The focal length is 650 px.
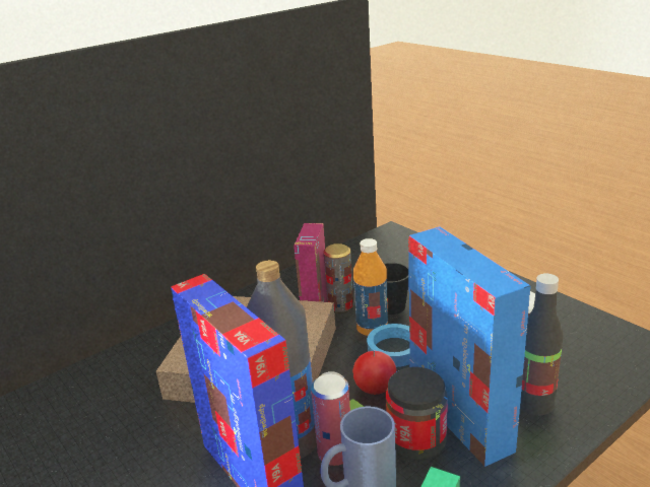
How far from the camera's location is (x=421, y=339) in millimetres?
1011

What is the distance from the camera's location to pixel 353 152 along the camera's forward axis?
5.241 ft

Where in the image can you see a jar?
[417, 412]

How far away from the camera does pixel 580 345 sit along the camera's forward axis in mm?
1163

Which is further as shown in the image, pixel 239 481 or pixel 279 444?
pixel 239 481

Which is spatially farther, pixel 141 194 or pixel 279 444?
pixel 141 194

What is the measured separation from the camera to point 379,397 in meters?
1.081

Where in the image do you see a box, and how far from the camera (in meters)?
(311, 263), 1.223 meters

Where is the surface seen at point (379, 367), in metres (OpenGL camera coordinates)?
(0.088, -0.201, -1.053)

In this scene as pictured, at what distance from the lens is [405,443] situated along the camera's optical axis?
94.1 centimetres

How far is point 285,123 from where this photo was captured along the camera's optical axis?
4.718 ft

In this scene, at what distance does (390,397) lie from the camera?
934 millimetres

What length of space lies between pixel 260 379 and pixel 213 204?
70.2 cm

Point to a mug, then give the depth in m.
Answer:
(365,457), 0.845 m

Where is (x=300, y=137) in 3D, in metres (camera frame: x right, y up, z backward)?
(-0.056, 0.240, -1.476)

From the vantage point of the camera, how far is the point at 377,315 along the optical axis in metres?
1.212

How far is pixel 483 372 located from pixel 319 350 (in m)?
0.346

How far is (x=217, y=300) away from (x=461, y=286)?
320 millimetres

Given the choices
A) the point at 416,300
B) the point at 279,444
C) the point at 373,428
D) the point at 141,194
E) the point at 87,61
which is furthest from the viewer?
the point at 141,194

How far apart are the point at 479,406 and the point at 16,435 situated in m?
0.739
